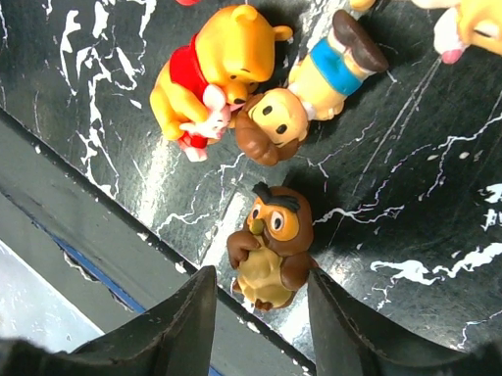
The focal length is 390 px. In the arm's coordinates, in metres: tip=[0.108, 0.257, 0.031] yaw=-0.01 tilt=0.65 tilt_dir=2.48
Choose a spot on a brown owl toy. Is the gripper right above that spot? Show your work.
Brown owl toy: pixel (276, 244)
Spot straight below the gripper: (261, 273)
Offset right in the image ≈ 0.009 m
Offset up in the image ≈ 0.017 m
Image right, in the arm's axes = (cos(yaw), sin(yaw)) = (cos(-0.01), sin(-0.01)) = (1.000, -0.010)
Image up, in the arm's axes = (-sin(yaw), cos(yaw)) = (0.010, 1.000)
Move = offset right × image right + offset up × image up = 0.009 × (1.000, -0.010) + 0.017 × (0.010, 1.000) = (0.009, 0.017) m
Target = tip + move = (0.108, 0.257) + (0.009, 0.017) = (0.117, 0.274) m
Length of the move = √(0.009² + 0.017²) = 0.019 m
Lined up (within 0.02 m)? 0.019 < 0.02, so yes
